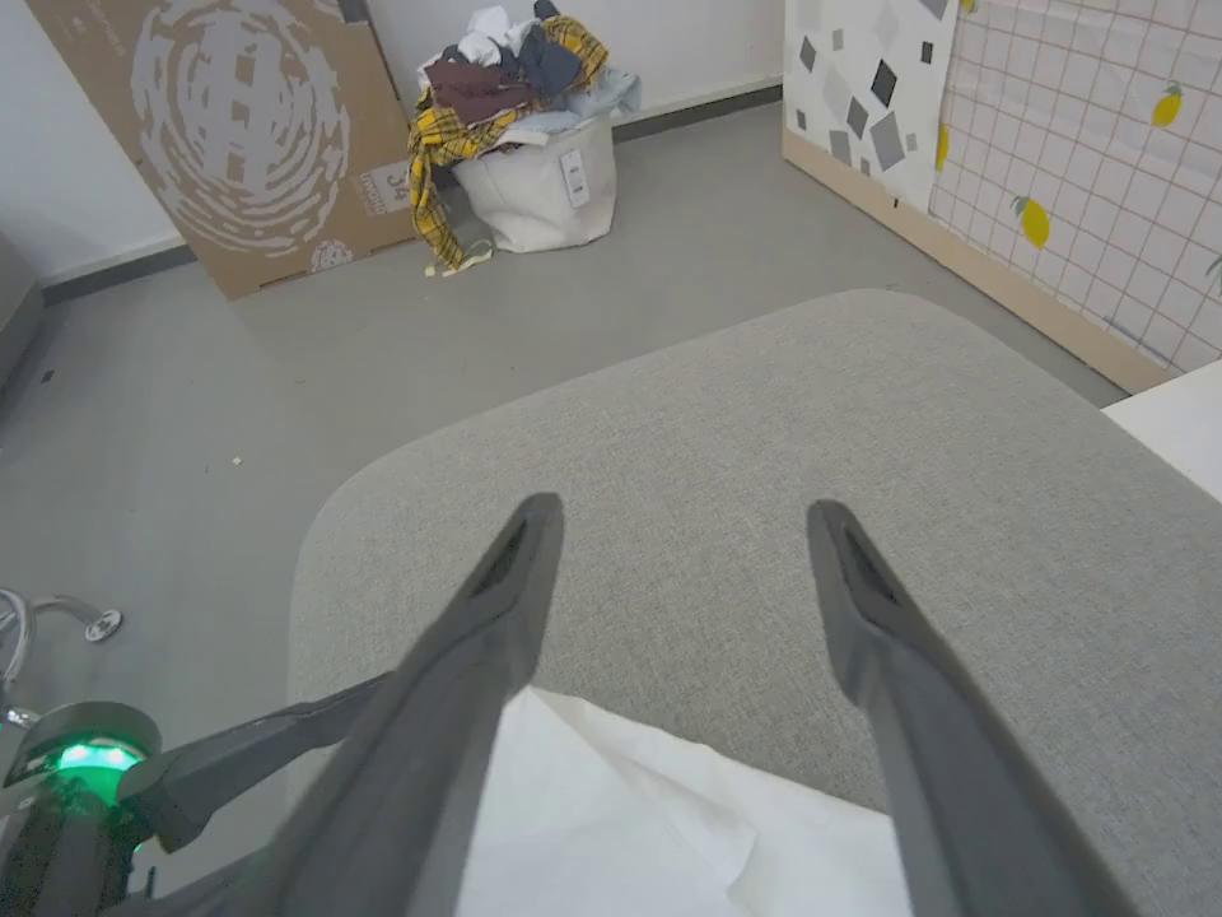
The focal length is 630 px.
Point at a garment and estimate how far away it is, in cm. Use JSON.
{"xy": [472, 87], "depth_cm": 123.3}
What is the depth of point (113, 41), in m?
1.136
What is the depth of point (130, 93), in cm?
119.8
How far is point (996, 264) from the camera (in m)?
1.050
